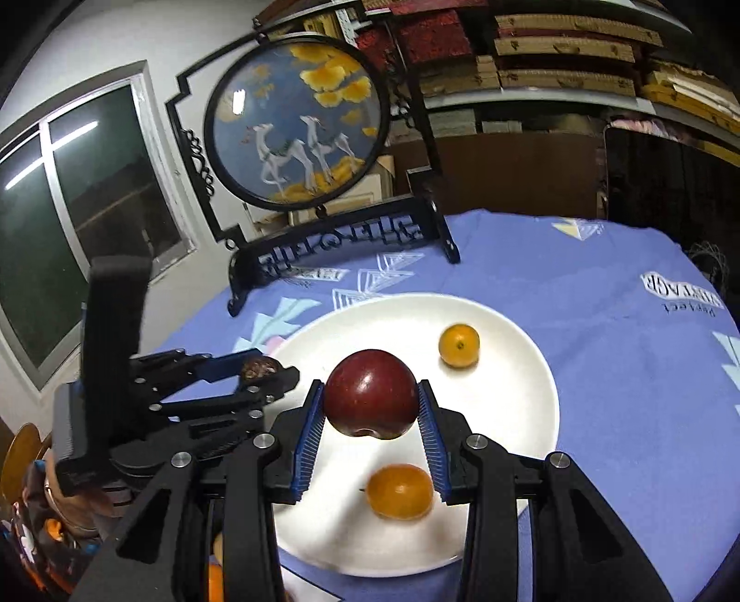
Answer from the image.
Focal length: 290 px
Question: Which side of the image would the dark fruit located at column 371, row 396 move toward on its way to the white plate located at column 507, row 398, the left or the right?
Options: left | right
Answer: right

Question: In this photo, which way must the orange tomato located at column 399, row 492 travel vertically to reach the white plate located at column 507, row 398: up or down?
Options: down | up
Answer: up

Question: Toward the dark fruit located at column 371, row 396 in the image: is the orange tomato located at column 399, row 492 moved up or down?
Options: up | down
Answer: up

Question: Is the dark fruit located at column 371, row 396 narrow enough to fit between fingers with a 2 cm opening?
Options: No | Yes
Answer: No

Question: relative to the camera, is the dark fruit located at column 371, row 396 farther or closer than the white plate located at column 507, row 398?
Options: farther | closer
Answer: closer

